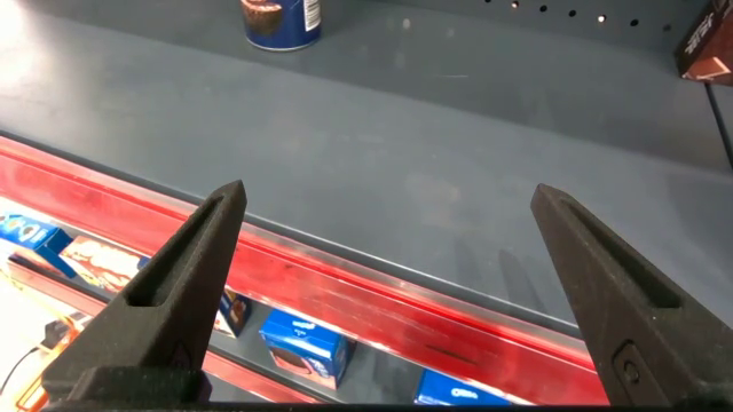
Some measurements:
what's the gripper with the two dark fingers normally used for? it's used for grabbing and holding objects.
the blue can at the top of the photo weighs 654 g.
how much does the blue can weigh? the blue can weighs 654 g.
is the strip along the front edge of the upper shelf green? no, it's red
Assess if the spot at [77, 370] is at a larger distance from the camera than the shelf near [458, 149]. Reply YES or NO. NO
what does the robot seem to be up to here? it looks like it's picking or placing packaged goods on store-style shelves.
